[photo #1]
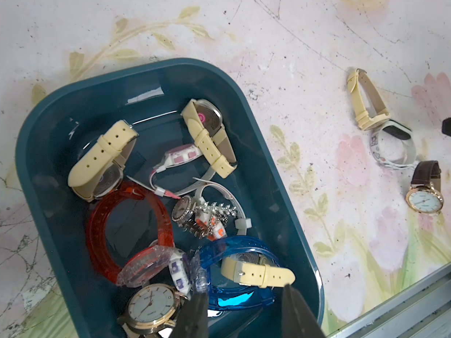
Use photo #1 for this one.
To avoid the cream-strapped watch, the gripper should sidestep right.
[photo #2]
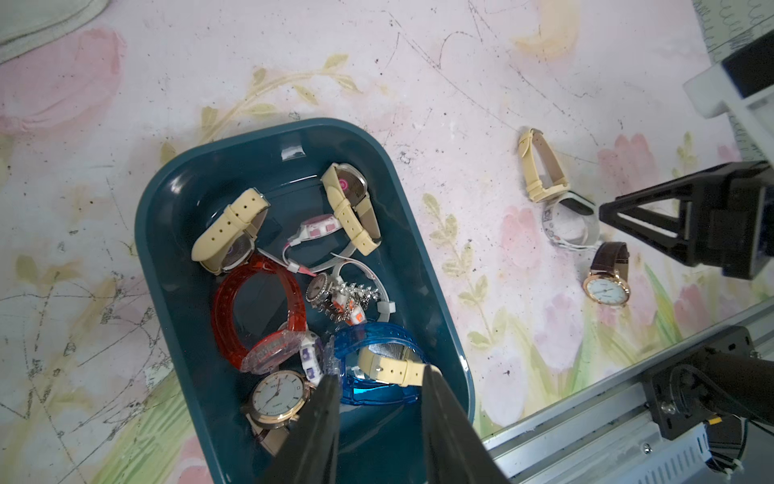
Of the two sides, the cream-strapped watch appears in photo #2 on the right.
